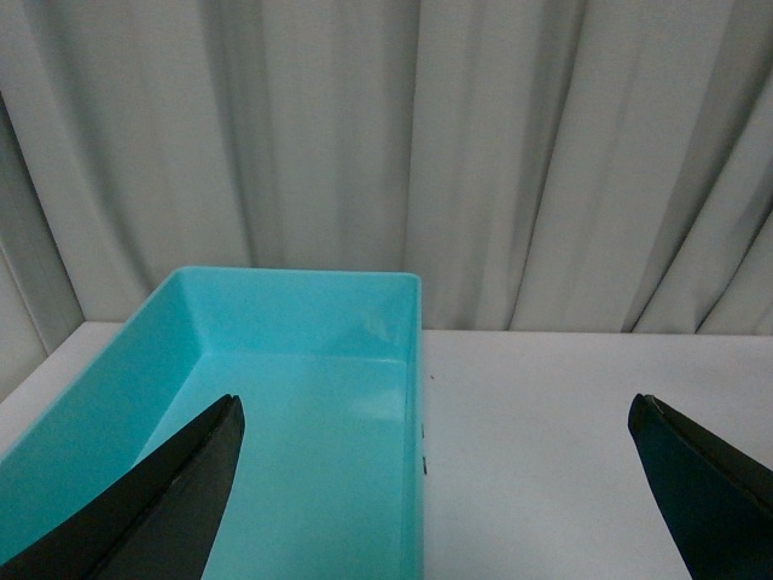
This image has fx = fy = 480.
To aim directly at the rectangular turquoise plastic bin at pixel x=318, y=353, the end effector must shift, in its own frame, down.
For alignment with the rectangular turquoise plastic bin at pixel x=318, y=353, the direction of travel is left.
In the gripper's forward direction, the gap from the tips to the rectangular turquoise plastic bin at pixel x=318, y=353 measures 0.34 m.
